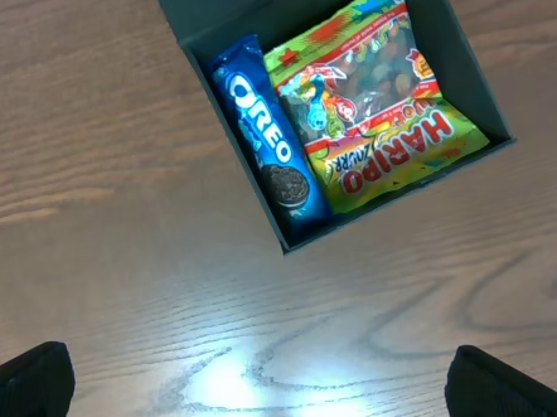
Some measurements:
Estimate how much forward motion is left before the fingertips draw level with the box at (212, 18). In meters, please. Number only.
0.270
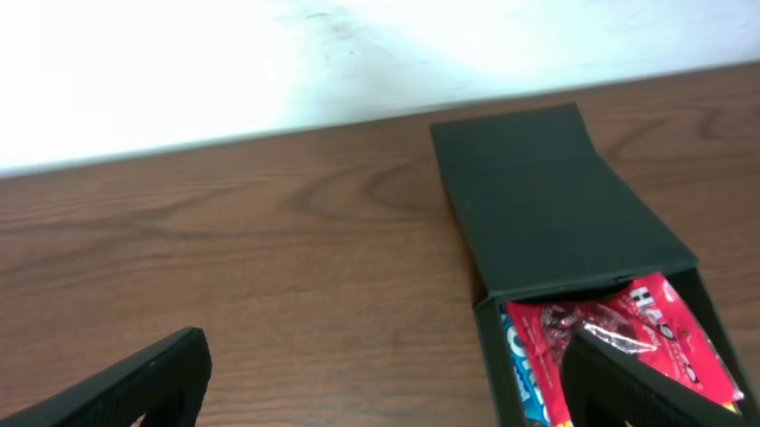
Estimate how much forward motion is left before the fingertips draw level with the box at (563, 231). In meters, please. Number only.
0.276
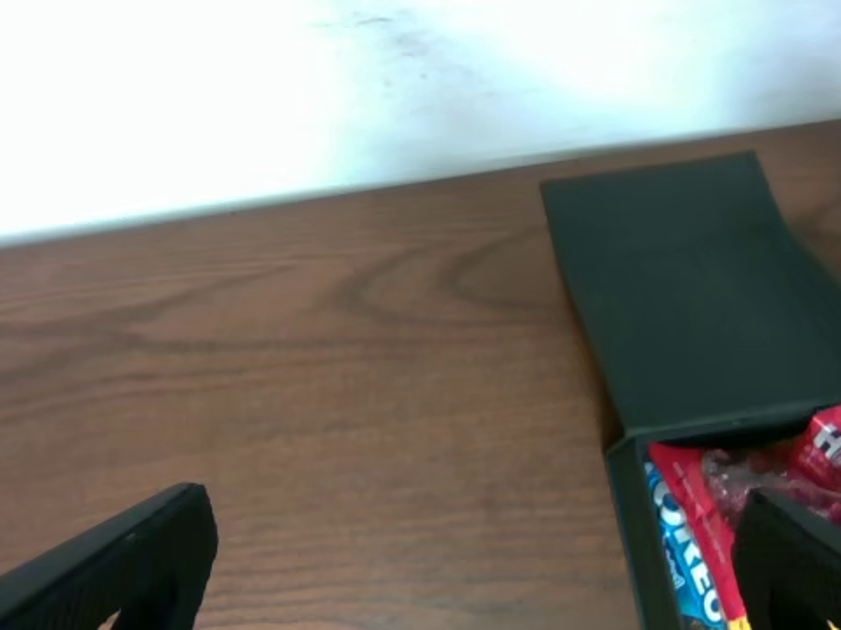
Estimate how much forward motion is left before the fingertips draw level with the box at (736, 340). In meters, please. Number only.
0.277
